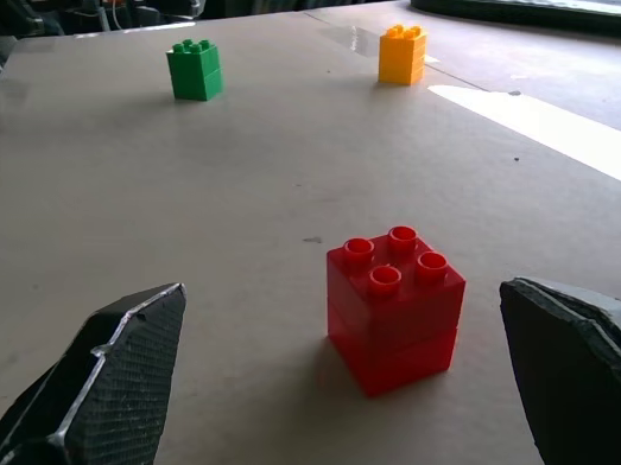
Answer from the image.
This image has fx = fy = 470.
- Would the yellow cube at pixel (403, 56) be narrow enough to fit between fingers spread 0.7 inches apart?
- No.
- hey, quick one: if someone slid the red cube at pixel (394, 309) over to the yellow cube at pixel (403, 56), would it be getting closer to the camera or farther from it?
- Farther.
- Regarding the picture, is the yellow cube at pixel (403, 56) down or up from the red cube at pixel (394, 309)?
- Up.
